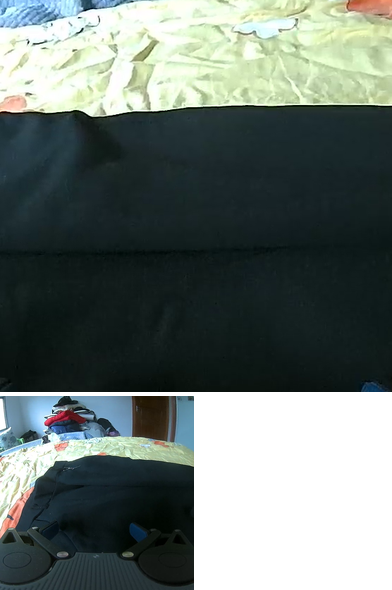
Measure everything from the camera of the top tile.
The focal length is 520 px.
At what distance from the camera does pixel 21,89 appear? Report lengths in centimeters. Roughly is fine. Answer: 46 centimeters
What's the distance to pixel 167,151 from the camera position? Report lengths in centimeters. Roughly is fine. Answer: 29 centimeters
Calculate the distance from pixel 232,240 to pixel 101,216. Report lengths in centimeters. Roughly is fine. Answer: 7 centimeters
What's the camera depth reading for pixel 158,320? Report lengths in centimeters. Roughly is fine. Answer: 19 centimeters
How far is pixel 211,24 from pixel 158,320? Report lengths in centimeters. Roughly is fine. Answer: 42 centimeters
